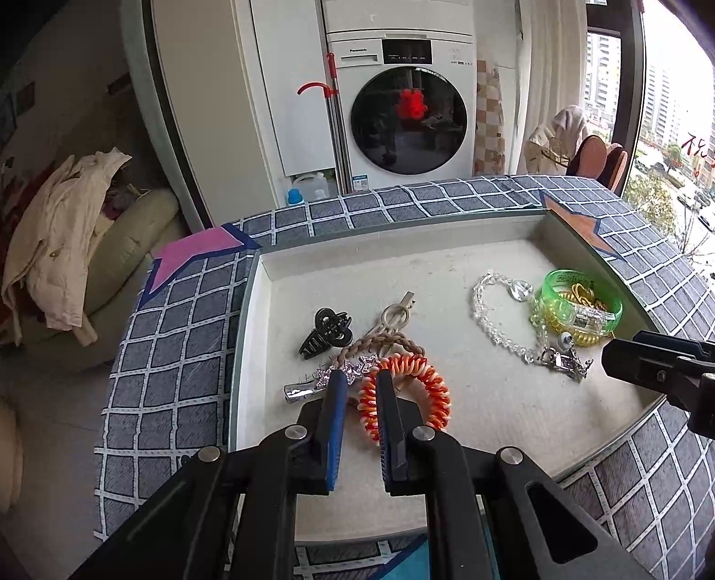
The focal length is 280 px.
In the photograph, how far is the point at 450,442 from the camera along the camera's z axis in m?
0.071

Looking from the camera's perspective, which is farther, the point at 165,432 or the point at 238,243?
the point at 238,243

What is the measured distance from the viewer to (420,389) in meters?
0.155

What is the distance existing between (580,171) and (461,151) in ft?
1.933

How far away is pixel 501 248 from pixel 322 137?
1.039 meters

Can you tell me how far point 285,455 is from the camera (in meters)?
0.066

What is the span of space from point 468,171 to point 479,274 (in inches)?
47.22

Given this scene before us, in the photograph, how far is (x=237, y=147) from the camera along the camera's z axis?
29.55 inches

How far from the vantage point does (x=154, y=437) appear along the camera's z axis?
0.486ft

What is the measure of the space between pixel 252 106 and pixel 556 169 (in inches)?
40.42

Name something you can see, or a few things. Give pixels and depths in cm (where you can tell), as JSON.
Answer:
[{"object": "beige clip", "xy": [395, 313], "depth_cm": 20.0}, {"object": "orange spiral hair tie", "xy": [419, 387]}, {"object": "washing machine", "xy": [404, 107], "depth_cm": 95.1}, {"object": "silver star clip", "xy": [313, 387], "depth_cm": 15.9}, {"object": "shallow white tray", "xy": [252, 313], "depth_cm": 19.1}, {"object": "brown braided tie", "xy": [382, 342]}]

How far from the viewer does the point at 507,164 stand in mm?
1227

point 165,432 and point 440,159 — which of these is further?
point 440,159

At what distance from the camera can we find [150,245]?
0.648 meters

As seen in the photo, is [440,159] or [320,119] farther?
[440,159]

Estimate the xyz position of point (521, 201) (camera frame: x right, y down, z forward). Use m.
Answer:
(0.211, -0.118, 0.312)

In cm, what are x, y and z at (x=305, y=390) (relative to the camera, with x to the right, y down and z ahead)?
(-3.0, 5.8, 15.6)

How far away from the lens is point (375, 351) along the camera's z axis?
17.7cm
